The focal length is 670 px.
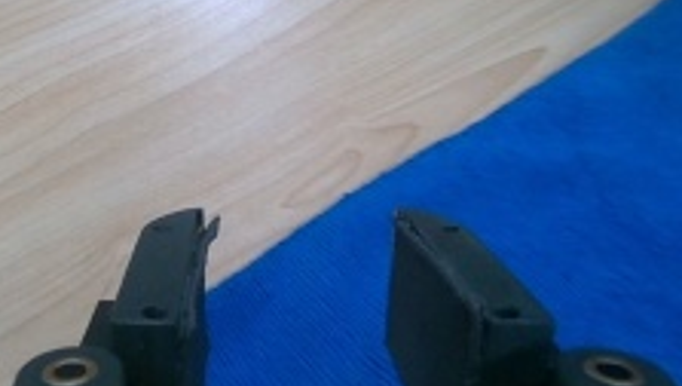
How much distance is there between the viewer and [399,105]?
0.848ft

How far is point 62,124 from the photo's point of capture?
0.752 ft

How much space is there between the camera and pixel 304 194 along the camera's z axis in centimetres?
22.8

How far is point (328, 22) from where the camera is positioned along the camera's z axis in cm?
27.9

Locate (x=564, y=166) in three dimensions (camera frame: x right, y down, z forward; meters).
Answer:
(0.077, -0.009, 0.250)

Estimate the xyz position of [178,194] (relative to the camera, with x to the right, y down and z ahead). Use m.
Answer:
(-0.055, 0.000, 0.220)

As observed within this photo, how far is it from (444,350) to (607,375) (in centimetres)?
1.8

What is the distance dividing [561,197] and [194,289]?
18.8 centimetres

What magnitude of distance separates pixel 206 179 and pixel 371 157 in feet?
0.194

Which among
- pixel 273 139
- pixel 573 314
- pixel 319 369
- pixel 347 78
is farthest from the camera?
pixel 347 78

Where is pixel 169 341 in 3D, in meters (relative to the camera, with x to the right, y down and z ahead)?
(-0.019, 0.016, 0.070)

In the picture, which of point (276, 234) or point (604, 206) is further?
point (604, 206)

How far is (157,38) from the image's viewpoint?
26.0 centimetres

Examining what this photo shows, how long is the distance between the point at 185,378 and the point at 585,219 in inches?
7.63

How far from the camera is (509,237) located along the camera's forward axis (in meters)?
0.229

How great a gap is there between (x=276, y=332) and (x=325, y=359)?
0.054 ft

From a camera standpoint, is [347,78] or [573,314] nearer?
[573,314]

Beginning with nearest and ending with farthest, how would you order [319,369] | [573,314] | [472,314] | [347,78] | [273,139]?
[472,314], [319,369], [573,314], [273,139], [347,78]

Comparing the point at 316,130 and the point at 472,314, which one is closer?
the point at 472,314

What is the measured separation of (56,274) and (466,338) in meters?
0.157

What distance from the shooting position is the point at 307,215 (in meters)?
0.223

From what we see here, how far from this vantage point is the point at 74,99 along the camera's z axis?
0.774 ft

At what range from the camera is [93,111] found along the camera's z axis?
0.769 feet
